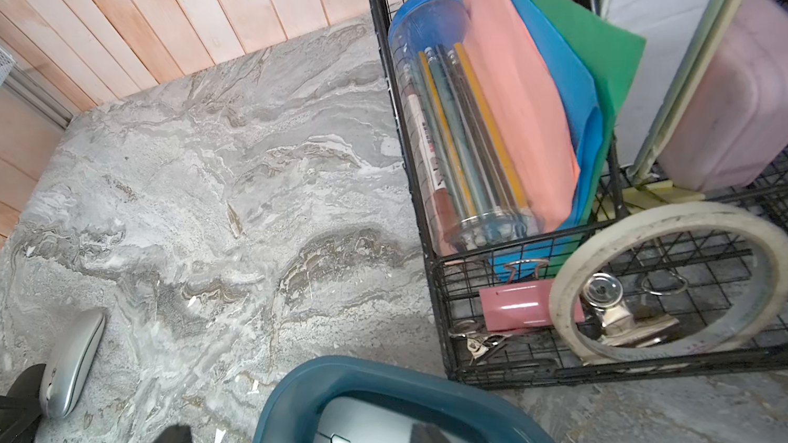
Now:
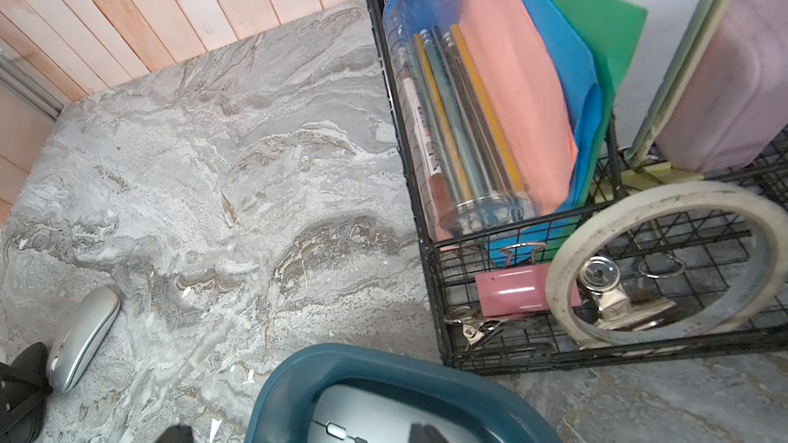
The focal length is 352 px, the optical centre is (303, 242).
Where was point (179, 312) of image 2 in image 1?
[185, 321]
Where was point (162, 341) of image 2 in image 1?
[167, 350]
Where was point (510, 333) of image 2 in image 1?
[514, 348]
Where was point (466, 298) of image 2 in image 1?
[470, 312]
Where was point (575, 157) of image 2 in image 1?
[577, 176]
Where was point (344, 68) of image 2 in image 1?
[350, 83]
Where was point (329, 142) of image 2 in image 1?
[335, 155]
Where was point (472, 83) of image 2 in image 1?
[476, 100]
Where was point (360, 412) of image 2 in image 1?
[365, 424]
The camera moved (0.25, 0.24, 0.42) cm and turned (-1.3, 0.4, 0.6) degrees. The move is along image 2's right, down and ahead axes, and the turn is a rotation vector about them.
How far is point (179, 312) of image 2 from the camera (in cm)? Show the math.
In image 1: (185, 321)
Lens distortion: small
With the camera's turn undone = (185, 321) rotated by (1.3, -0.4, -0.6) degrees = (184, 314)
Parallax in x = 184 - 179 = 5 px, too small to triangulate
Estimated depth ~ 36.0 cm
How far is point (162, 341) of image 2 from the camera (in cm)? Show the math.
In image 1: (167, 350)
Lens distortion: small
With the camera's turn undone = (167, 350) rotated by (1.3, -0.4, -0.6) degrees = (166, 343)
Parallax in x = 166 - 162 = 4 px, too small to triangulate
Estimated depth ~ 35.4 cm
